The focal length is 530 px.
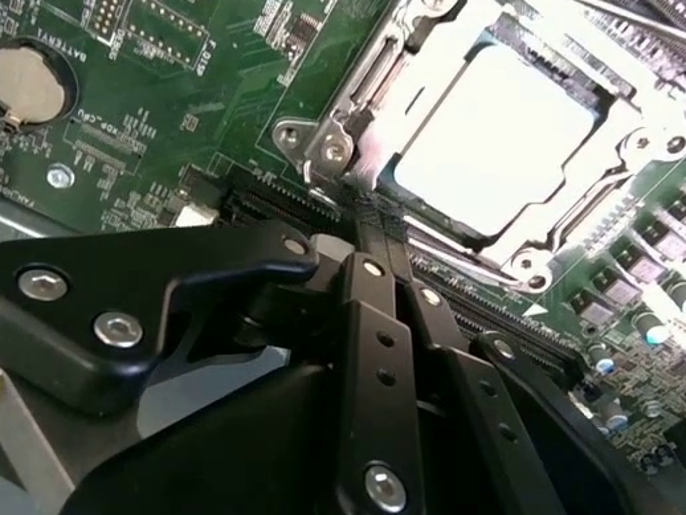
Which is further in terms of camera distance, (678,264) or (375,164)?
(678,264)

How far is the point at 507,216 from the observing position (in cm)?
15.4

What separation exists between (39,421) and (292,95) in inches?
4.09

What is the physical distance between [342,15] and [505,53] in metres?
0.041

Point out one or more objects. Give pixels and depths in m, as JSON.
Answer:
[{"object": "cover", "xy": [595, 224], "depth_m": 0.163}, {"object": "cpu", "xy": [501, 138], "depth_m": 0.141}]

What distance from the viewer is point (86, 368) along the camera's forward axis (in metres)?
0.065

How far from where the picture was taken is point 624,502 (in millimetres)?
83

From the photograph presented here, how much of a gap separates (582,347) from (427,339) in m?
0.111

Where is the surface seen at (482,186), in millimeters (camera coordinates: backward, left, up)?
(-149, -39, 20)

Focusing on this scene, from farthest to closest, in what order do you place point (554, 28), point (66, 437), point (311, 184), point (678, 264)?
point (678, 264), point (311, 184), point (554, 28), point (66, 437)

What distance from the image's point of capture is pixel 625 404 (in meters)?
0.208

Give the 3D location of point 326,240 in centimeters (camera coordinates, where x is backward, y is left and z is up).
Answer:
(-13.2, 0.4, 0.4)

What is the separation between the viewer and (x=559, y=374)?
0.189 meters

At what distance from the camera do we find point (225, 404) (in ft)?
0.242

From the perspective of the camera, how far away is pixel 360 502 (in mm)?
60

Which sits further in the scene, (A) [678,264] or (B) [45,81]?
(A) [678,264]

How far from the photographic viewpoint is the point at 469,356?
10.0cm

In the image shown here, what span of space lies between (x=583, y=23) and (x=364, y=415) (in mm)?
114
